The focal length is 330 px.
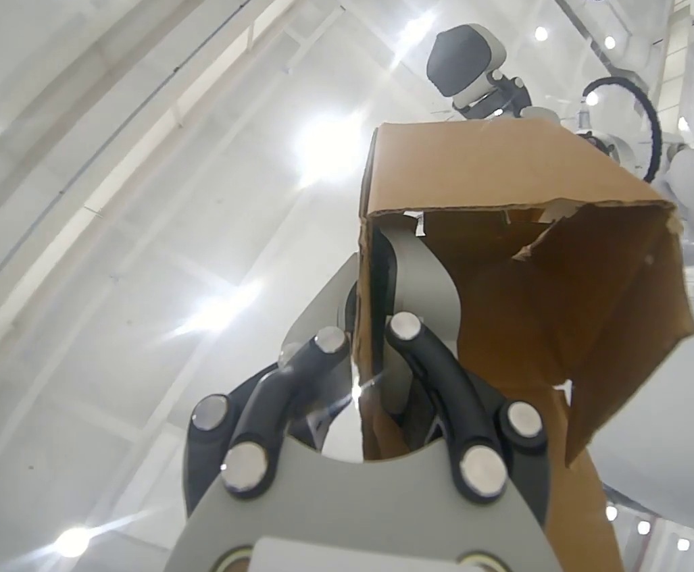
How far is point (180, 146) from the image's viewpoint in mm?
3847

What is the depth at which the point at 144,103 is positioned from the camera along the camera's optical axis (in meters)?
3.385

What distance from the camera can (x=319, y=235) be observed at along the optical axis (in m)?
4.126

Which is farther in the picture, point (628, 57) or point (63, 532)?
point (628, 57)

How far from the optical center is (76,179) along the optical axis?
10.747 feet

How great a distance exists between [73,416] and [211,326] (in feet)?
5.871

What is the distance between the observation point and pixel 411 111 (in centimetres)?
413.9

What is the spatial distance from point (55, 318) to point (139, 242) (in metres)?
1.274

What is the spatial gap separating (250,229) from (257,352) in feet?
4.931

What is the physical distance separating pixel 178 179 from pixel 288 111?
163.1cm

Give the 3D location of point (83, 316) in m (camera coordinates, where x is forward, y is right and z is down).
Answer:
(3.776, -3.041, 0.372)

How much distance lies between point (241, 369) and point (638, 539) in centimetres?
508.9

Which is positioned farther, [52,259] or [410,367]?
[52,259]

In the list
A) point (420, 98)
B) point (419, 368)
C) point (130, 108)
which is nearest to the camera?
point (419, 368)

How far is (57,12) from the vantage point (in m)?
2.767

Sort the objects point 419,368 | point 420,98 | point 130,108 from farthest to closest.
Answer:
point 420,98 > point 130,108 > point 419,368

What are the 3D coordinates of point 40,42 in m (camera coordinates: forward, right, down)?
(2.802, -3.053, -2.381)

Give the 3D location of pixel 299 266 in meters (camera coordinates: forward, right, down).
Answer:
(4.117, -0.552, -0.229)

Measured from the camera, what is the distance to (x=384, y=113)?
4116 millimetres

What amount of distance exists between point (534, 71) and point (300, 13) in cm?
339.6

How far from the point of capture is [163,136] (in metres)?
3.686

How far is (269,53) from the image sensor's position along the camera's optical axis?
12.952 feet

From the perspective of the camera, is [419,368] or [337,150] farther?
[337,150]
